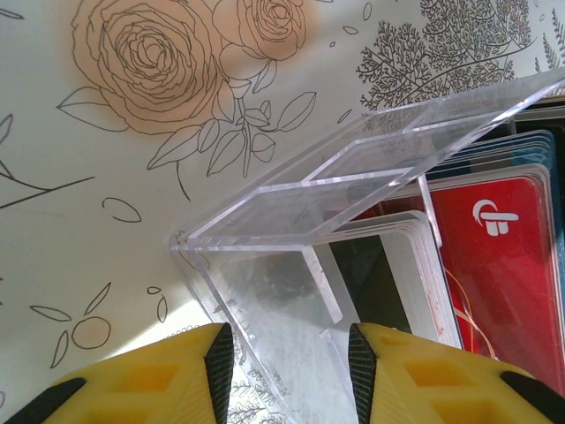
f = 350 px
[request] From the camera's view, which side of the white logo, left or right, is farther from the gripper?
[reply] right
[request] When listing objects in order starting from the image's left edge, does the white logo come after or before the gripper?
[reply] after
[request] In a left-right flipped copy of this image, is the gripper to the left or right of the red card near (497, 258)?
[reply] right
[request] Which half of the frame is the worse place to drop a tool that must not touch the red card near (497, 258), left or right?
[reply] right
